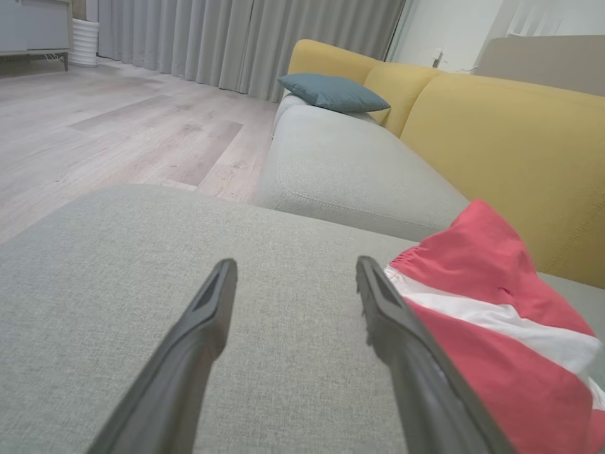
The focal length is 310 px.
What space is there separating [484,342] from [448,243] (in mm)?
78

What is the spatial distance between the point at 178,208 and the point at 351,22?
143.12 inches

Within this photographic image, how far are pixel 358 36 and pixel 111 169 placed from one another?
10.162 feet

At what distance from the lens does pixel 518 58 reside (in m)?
1.357

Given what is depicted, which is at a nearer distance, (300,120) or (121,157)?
(300,120)

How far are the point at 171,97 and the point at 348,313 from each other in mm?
2722

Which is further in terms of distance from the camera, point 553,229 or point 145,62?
point 145,62

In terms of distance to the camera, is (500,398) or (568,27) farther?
(568,27)

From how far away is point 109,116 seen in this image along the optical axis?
1.719 meters

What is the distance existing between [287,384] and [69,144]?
5.051ft

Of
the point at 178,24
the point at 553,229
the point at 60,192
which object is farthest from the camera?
the point at 178,24

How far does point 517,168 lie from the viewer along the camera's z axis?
77.9cm

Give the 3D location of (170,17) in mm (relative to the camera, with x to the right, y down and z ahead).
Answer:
(-1368, -2177, 3180)

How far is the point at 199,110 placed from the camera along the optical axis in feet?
7.705

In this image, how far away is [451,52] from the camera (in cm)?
194.6

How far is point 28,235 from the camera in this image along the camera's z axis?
11.47 inches

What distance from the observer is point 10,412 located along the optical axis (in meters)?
0.152

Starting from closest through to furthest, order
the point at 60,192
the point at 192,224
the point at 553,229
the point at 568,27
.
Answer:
the point at 192,224 → the point at 553,229 → the point at 60,192 → the point at 568,27

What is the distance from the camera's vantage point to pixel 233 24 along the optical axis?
3.236 m

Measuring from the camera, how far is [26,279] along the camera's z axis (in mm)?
236

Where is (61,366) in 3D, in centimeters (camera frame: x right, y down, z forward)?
(-15.0, 8.7, 17.9)

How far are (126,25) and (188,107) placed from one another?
1771mm

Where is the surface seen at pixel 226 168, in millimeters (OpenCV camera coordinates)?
(-371, -287, 1509)
